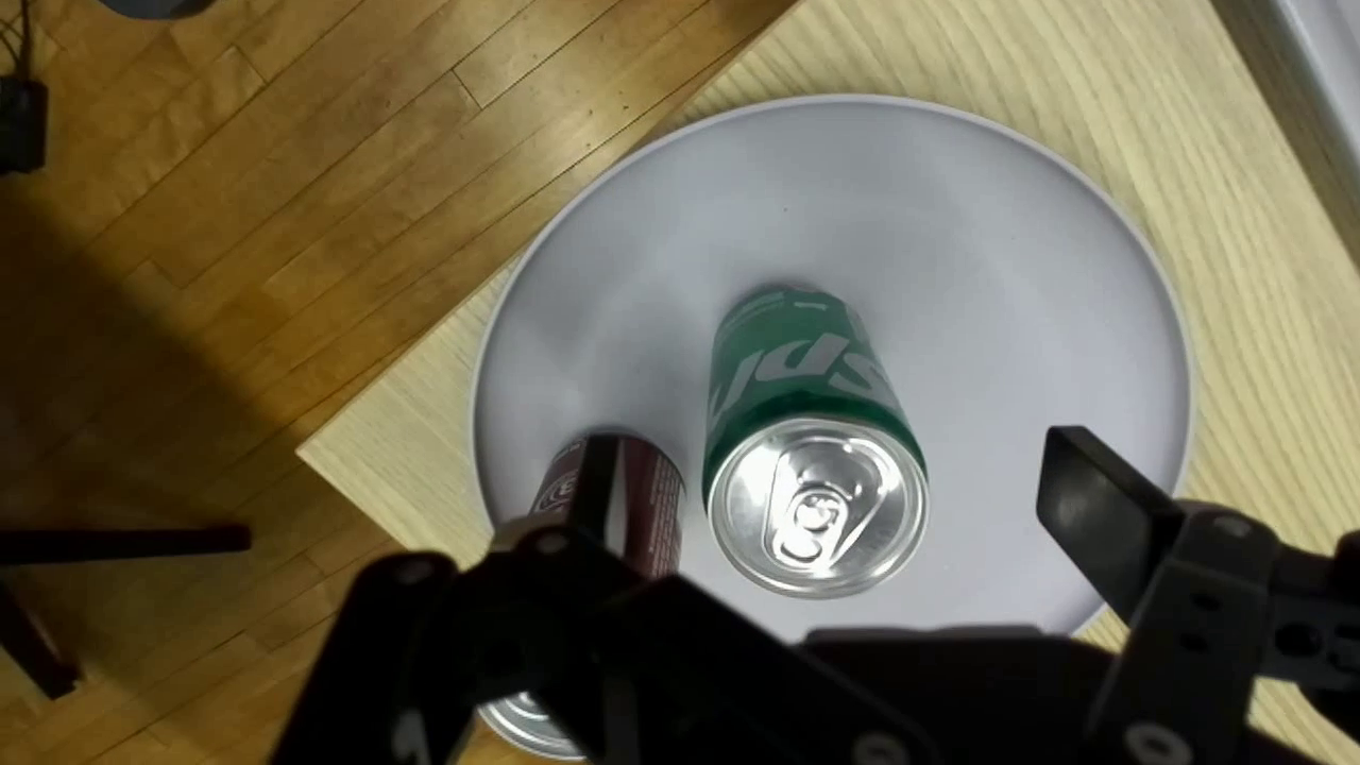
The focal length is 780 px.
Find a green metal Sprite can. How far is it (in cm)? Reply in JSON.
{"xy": [814, 465], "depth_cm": 18.5}
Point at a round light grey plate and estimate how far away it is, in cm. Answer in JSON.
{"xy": [876, 198], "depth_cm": 26.3}
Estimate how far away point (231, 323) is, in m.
1.093
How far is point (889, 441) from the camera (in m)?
0.181
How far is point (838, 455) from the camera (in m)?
0.183
